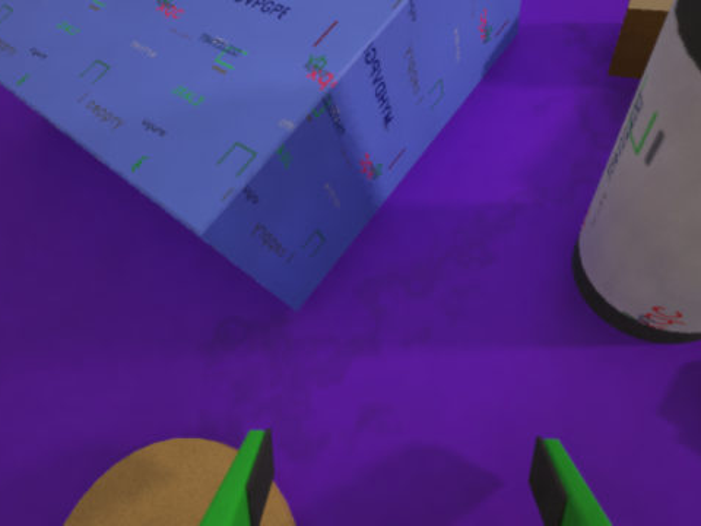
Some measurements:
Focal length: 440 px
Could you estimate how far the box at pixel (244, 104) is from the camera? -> Roughly 0.14 m
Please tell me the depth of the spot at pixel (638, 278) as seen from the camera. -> Roughly 0.11 m
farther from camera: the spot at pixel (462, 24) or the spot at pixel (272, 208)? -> The spot at pixel (462, 24)
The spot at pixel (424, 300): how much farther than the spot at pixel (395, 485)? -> Roughly 0.02 m
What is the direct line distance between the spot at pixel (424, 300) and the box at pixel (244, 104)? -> Roughly 0.09 m
